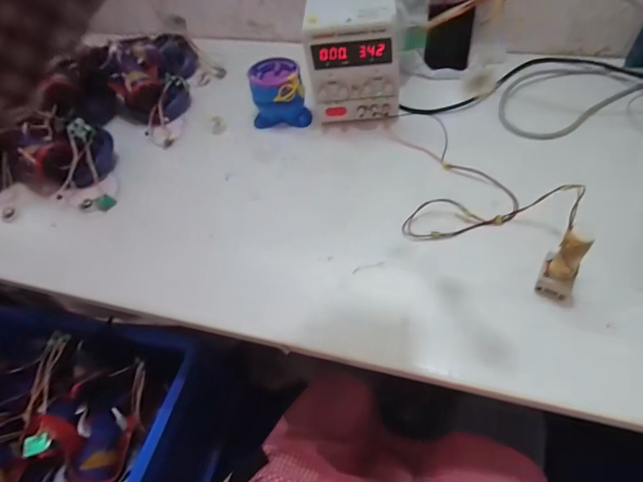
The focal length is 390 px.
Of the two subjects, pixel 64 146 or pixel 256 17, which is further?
pixel 256 17

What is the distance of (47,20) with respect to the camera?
0.474 ft

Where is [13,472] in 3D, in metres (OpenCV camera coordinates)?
(-0.398, 0.303, 0.541)

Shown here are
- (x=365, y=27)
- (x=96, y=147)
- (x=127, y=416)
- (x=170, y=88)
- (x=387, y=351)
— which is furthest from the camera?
(x=170, y=88)

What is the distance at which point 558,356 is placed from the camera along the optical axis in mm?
382

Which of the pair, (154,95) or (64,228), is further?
(154,95)

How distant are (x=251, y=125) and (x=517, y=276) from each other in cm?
46.8

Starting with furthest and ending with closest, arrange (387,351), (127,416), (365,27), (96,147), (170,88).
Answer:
1. (170,88)
2. (96,147)
3. (127,416)
4. (365,27)
5. (387,351)

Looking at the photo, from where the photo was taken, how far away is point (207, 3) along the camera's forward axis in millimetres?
803

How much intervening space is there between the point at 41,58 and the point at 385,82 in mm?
470

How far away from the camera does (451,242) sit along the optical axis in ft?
1.507

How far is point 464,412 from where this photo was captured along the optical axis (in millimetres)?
536

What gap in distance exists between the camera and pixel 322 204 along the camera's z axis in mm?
556

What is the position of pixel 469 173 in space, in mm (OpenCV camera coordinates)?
(208, -94, 523)

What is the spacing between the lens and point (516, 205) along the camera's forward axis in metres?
0.476

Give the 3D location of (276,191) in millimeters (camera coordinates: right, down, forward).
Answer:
(-63, -72, 570)

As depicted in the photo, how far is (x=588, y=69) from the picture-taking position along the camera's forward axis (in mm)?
585

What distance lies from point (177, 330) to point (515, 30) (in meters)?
0.732

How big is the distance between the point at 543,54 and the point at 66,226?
2.642 feet

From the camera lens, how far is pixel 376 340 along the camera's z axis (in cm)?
42.1

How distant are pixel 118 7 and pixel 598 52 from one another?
35.20 inches

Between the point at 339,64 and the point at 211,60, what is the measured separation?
13.62 inches
